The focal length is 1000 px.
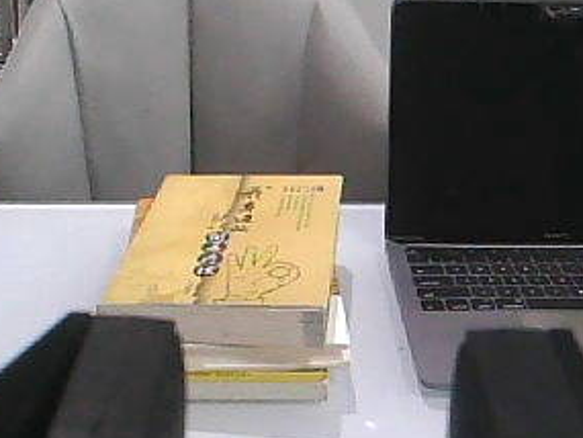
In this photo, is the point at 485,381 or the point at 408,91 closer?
the point at 485,381

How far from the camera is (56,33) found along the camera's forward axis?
111.6cm

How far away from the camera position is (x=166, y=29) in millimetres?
1163

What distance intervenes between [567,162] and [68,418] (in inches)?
30.78

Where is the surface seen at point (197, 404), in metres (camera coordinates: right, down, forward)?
(-0.060, 0.118, 0.653)

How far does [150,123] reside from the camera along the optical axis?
1172 millimetres

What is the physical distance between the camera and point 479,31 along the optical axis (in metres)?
0.80

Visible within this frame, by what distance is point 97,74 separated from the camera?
44.81 inches

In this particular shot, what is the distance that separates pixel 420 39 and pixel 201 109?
444mm

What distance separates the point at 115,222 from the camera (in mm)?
891

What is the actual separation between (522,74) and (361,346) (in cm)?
26.9

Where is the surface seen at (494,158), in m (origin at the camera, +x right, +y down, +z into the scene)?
(0.169, -0.050, 0.830)

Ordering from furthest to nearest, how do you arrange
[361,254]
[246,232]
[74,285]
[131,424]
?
[361,254] > [74,285] > [246,232] > [131,424]

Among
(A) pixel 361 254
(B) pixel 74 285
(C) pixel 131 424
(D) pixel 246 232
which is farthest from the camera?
(A) pixel 361 254

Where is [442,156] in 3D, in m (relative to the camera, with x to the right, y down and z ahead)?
(0.126, -0.052, 0.827)

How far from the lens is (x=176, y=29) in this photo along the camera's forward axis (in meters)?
1.17

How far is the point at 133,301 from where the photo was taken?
64.2cm

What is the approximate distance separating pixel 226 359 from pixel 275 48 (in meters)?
0.58

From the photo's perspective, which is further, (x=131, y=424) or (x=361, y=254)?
(x=361, y=254)

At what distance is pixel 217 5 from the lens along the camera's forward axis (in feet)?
3.83

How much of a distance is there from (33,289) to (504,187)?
0.39 metres

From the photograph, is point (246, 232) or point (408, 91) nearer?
point (246, 232)
